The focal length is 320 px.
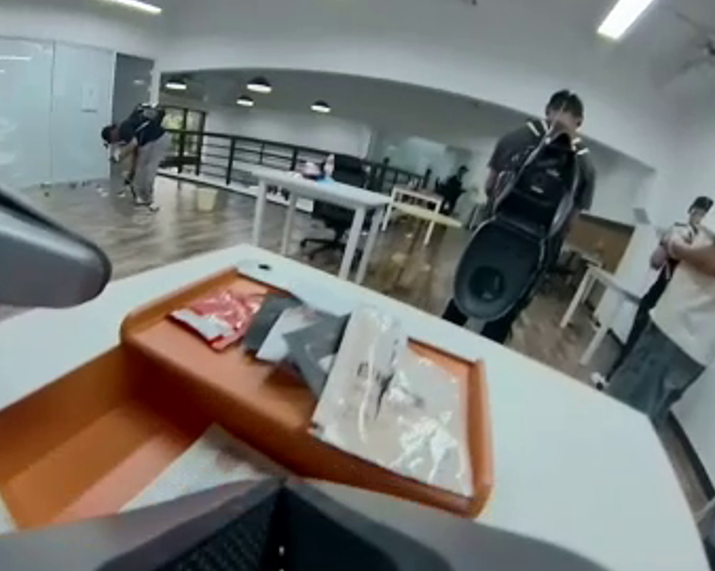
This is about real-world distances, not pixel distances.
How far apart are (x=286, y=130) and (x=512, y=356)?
601.4 centimetres

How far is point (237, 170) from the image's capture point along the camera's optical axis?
513.4 centimetres

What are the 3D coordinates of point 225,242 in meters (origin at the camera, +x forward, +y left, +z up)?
(2.841, 1.231, 0.433)

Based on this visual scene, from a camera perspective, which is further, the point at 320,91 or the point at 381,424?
the point at 320,91

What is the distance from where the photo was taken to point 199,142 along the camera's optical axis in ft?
16.590

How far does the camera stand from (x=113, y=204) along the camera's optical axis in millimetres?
3193

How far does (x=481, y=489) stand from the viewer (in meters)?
0.136

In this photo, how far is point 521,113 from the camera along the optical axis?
371.5 cm

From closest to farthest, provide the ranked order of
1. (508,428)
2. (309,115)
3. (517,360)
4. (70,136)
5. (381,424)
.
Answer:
(381,424)
(508,428)
(517,360)
(70,136)
(309,115)

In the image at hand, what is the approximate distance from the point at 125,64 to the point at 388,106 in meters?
4.509

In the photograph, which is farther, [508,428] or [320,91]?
[320,91]

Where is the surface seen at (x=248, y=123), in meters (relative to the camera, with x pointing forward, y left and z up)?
(5.566, 1.944, 3.137)

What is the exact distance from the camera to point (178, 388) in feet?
0.559

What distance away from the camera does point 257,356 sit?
192 mm

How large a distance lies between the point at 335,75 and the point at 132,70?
3.569 metres

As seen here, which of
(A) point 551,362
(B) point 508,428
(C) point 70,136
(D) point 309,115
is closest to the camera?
(B) point 508,428

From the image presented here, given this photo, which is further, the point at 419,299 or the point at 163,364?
the point at 419,299

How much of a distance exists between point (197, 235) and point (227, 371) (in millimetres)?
3085

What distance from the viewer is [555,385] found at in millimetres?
432

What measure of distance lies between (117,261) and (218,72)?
5176 mm

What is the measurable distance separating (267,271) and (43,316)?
0.329m

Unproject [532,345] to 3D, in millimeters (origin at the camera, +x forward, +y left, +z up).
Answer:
(2549, -1455, -464)

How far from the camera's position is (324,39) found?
400.2 centimetres
